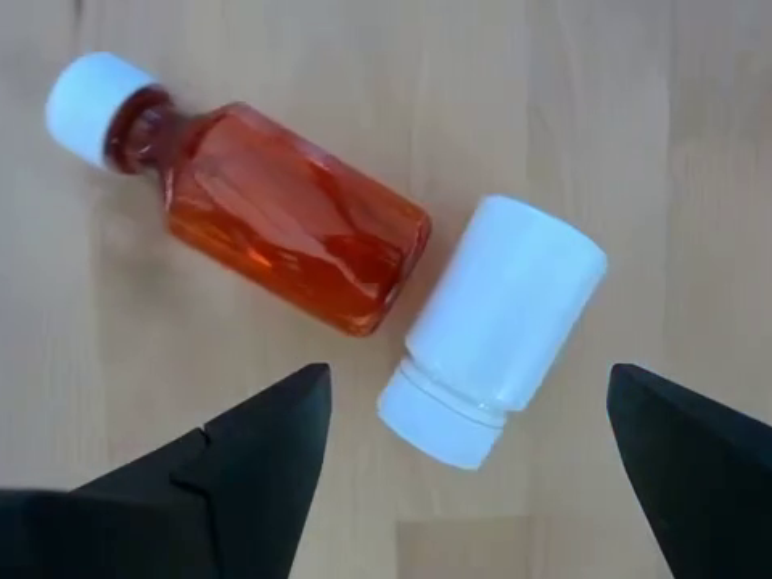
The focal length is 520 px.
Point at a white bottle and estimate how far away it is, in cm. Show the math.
Pixel: (494, 328)
Edge pixels: (425, 452), (553, 218)
Size in pixels = sqrt((553 - 425)^2 + (452 - 218)^2) = 267 px
Physical size ≈ 7.5 cm
Distance = focal length * physical size / size in pixels = 520 * 7.5 / 267 = 14.6 cm
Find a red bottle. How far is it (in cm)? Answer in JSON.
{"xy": [272, 213], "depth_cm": 14.4}
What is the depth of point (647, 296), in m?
0.185
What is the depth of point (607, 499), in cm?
19.1
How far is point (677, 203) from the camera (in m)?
0.183
